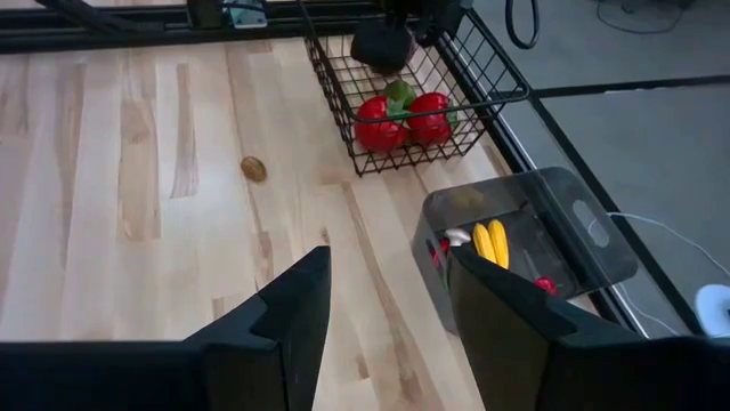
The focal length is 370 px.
<question>Say whether the surface at 99,186 sits closer to the lens than the surface at 56,277 does. Return a boolean.</question>
<answer>false</answer>
<question>Of the two, the surface at 414,288 and the surface at 707,114, which one is farther back?</question>
<answer>I think the surface at 707,114.</answer>
<question>Is the surface at 662,328 located more distant from the camera compared to the surface at 260,254? Return a boolean.</question>
<answer>true</answer>
